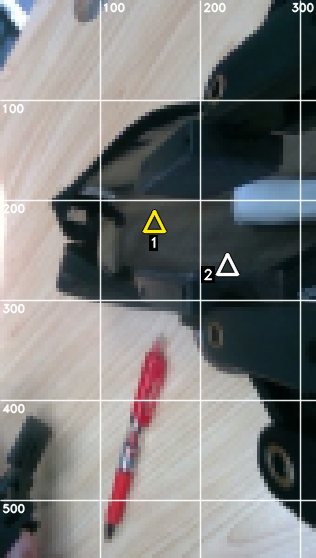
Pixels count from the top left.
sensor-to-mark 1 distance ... 23.9 centimetres.
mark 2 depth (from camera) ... 20.9 centimetres.
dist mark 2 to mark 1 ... 6.3 centimetres.
